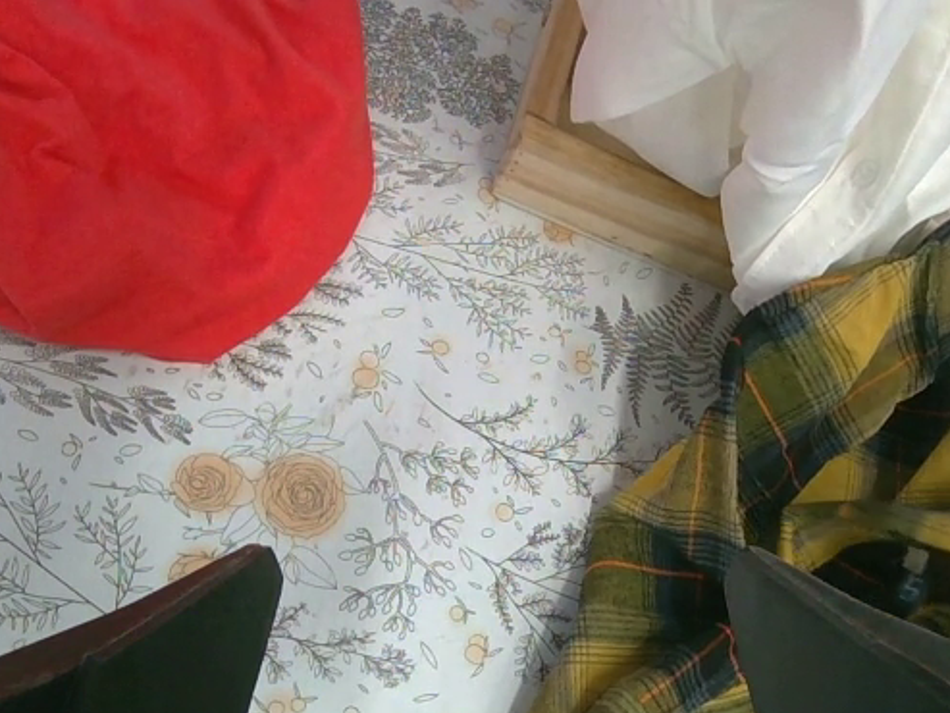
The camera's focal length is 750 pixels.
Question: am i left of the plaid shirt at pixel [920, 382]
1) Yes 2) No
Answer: 1)

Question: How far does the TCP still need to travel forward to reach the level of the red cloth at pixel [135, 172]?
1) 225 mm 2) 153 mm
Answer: 1)

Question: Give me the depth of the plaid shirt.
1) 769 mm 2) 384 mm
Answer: 2)

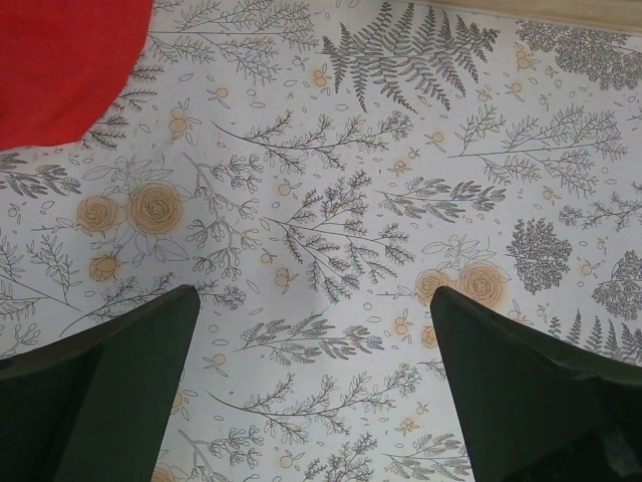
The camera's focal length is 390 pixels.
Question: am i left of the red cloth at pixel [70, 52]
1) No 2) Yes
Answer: 1)

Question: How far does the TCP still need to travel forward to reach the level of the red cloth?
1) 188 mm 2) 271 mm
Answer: 1)

